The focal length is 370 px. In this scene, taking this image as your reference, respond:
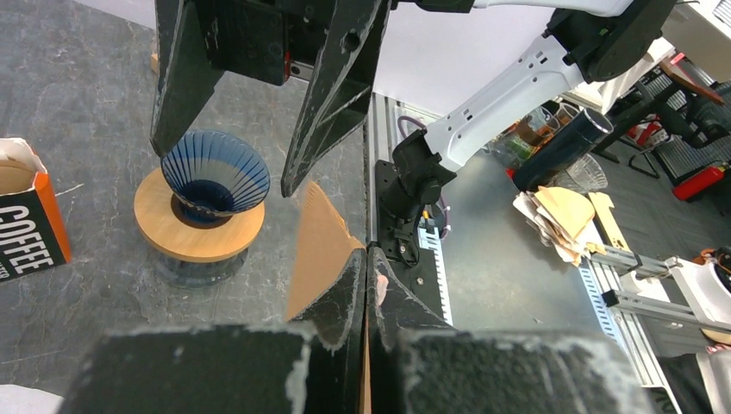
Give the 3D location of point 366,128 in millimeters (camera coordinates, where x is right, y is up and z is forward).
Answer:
(-9, 155, 732)

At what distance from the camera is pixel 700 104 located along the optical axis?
315.0cm

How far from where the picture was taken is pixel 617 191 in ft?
9.65

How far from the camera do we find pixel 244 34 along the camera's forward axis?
215 mm

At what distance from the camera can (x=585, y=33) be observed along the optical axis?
0.40 m

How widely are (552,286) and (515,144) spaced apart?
33.6cm

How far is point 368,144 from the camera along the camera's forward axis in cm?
70.3

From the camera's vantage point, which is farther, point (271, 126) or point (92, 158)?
point (271, 126)

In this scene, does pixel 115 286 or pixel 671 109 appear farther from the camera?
pixel 671 109

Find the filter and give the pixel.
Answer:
[315,250]

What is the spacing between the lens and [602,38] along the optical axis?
0.38 meters

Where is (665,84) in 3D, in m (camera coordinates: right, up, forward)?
(2.429, 1.016, 3.044)

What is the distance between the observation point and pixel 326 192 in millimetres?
592

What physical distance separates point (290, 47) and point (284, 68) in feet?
0.04

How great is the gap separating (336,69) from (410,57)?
2.047 ft

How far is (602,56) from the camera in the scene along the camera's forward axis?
384 mm

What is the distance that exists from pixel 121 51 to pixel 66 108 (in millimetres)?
150

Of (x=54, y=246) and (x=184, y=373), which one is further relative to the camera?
(x=54, y=246)
